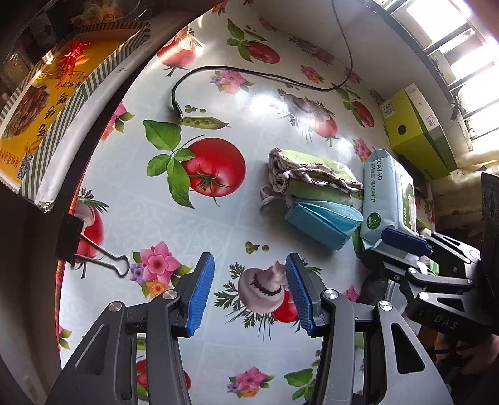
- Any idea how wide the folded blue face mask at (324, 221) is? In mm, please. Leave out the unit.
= 46
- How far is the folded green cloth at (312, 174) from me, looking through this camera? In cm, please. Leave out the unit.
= 18.4
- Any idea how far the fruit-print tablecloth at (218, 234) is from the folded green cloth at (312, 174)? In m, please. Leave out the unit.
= 0.111
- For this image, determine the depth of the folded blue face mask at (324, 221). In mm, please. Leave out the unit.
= 196
